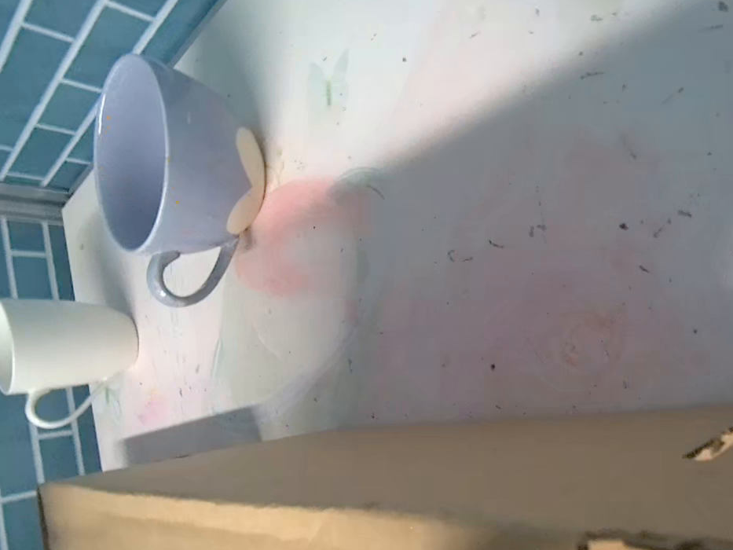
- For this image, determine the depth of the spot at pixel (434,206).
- That's 0.310 metres.
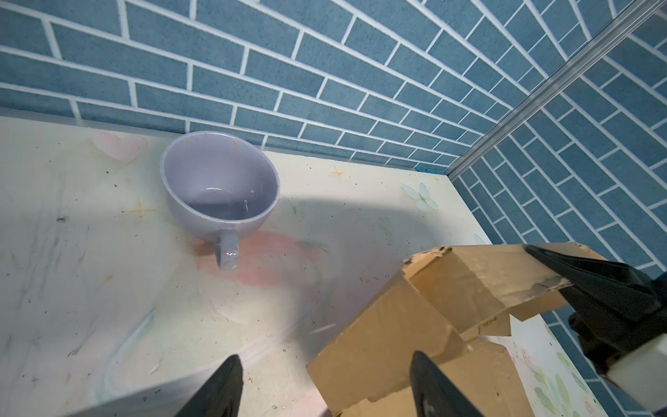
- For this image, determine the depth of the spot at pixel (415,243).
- That's 0.482 metres.
